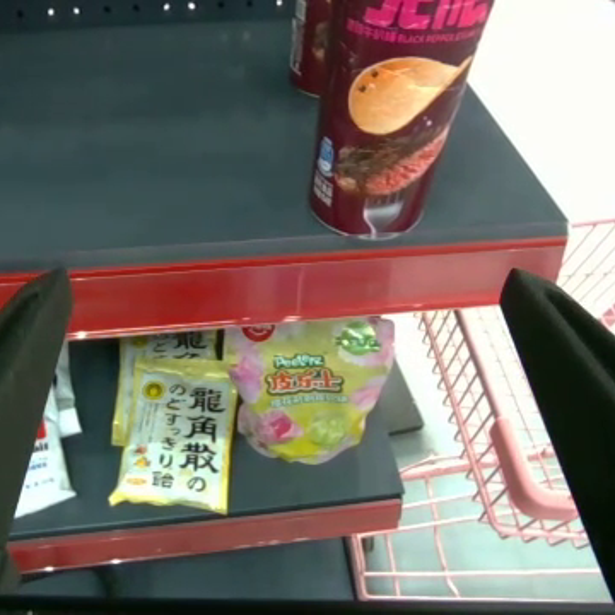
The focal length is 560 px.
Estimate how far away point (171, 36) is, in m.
0.480
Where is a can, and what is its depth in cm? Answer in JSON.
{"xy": [404, 41], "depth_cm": 22.8}
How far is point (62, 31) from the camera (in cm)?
48.7
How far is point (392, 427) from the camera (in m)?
1.247
